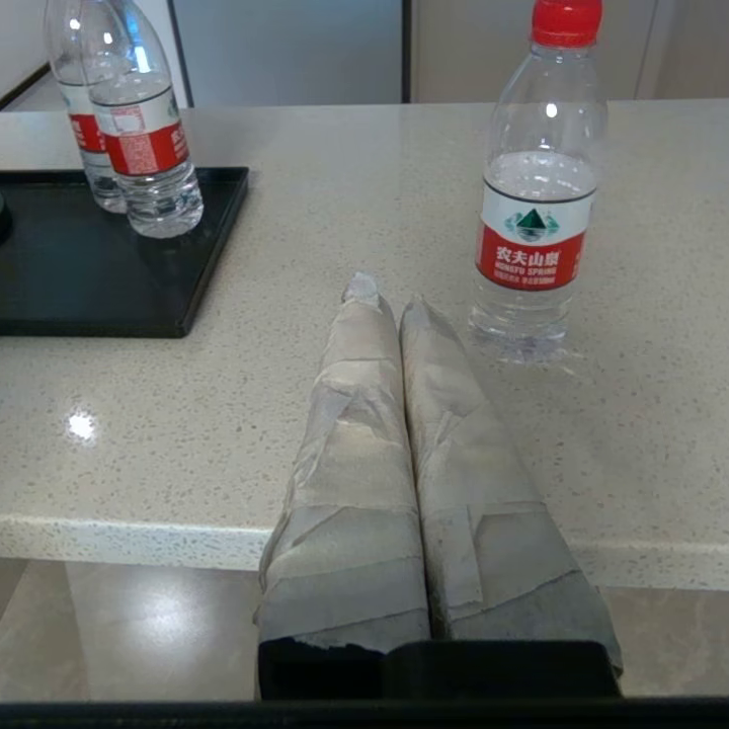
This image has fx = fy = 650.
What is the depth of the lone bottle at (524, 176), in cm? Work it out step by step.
Physical span ≈ 5.9 cm
Endpoints: (484, 171), (597, 187)
Apparent span = sqrt((597 - 484)^2 + (187 - 171)^2) = 114 px
Distance from the camera = focal length * physical span / apparent span = 650 * 5.9 / 114 = 33.6 cm
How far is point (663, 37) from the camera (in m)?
1.650
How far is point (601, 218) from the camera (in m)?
0.544
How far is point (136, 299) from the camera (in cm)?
48.5
